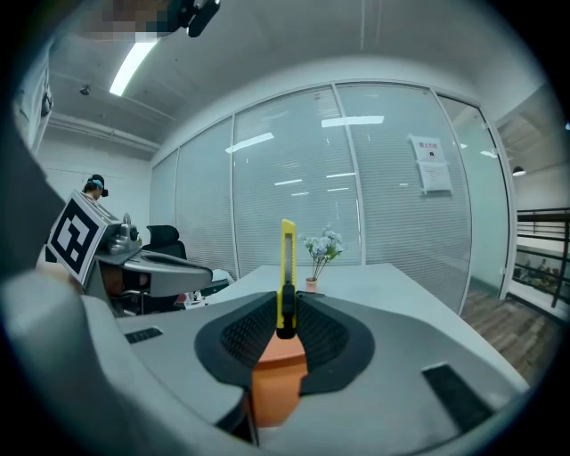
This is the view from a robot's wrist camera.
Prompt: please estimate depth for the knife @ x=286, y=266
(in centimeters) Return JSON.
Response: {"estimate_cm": 11.6}

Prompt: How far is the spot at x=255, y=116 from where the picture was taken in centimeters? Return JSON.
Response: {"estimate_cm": 117.0}

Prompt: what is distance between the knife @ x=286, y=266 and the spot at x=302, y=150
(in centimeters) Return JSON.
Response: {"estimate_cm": 113.2}

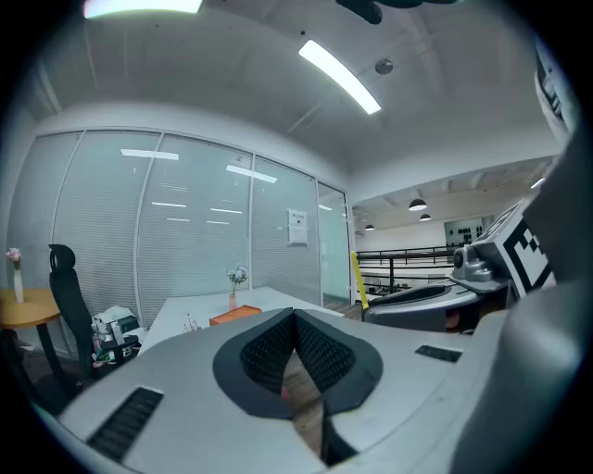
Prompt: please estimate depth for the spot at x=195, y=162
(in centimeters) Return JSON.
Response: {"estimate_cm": 118.9}

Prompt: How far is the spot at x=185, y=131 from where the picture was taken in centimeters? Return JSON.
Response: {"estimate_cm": 111.2}

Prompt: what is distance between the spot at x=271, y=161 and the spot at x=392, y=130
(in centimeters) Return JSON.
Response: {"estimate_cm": 266.4}

